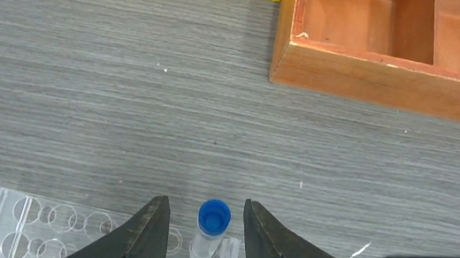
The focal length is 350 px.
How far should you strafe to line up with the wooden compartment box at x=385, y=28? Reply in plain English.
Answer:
In the left-right direction, the wooden compartment box is displaced from the claw by 5.2 in to the right.
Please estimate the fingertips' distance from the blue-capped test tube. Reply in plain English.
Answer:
The straight-line distance between the gripper tips and the blue-capped test tube is 0.7 in.
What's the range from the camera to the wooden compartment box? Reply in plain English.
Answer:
The camera depth at the wooden compartment box is 10.0 in.
